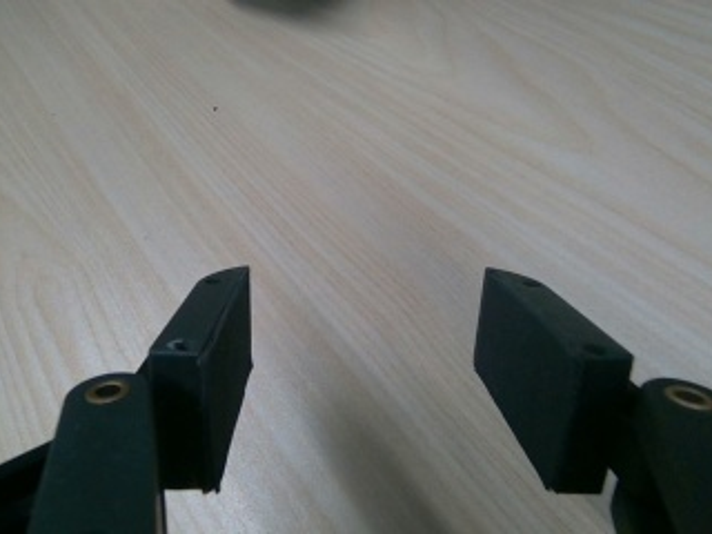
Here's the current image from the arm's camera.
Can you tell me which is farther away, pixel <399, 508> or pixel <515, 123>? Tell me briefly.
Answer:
Pixel <515, 123>, it's more distant.
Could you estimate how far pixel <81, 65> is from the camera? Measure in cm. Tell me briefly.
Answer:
21.5cm, roughly.
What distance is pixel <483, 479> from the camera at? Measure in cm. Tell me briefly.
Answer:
Close to 11.9cm.
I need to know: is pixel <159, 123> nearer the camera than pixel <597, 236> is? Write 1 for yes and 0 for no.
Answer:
0
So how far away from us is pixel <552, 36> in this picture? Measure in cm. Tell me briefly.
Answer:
18.6cm from the camera.
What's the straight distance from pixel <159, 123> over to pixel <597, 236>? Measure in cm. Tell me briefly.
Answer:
It comes to 16.4cm.
